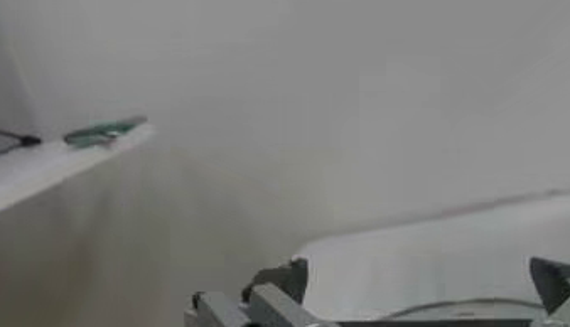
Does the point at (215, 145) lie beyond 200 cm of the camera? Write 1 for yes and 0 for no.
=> 0
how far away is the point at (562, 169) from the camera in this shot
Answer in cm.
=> 64.3 cm.
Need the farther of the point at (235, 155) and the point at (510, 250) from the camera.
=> The point at (235, 155).
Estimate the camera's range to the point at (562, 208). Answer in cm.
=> 61.1 cm.
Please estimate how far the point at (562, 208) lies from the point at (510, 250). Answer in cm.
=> 11.1 cm.
